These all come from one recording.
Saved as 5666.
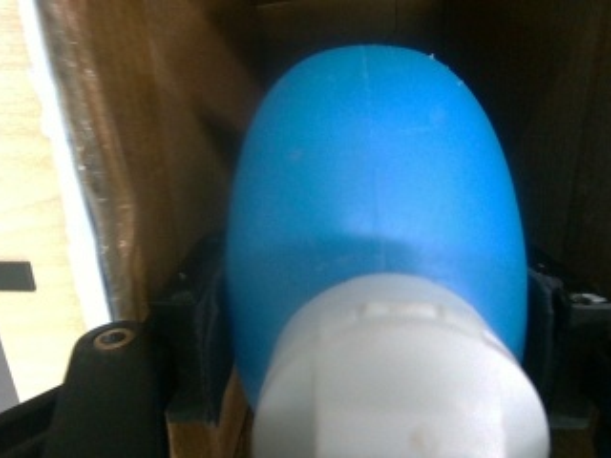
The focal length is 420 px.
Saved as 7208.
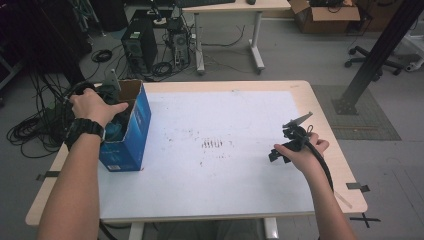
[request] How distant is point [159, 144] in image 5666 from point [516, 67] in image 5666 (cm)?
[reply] 10.7
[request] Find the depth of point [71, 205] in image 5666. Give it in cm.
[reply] 25.5
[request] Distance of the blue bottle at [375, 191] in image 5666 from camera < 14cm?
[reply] Yes
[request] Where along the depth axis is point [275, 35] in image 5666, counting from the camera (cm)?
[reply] 20.8
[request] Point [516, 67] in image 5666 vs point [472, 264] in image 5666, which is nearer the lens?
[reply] point [472, 264] in image 5666
